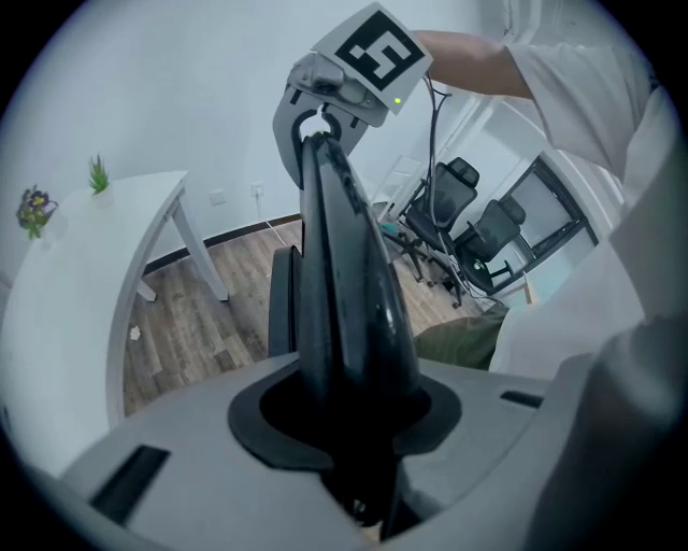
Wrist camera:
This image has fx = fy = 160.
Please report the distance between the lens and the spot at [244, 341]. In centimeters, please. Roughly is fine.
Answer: 79 cm
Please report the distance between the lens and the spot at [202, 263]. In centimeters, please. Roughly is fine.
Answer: 55 cm
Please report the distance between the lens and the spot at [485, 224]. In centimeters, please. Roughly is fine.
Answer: 135 cm
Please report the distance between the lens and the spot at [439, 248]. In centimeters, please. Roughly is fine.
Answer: 121 cm
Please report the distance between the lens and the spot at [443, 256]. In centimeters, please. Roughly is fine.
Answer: 194 cm
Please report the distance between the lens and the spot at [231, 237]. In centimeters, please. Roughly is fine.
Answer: 106 cm
